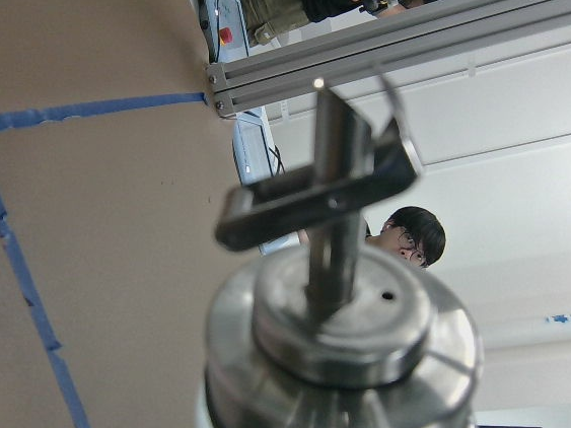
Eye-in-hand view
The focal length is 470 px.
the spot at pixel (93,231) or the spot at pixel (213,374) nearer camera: spot at pixel (213,374)
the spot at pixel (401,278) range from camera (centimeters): 16
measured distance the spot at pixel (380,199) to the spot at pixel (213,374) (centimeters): 7
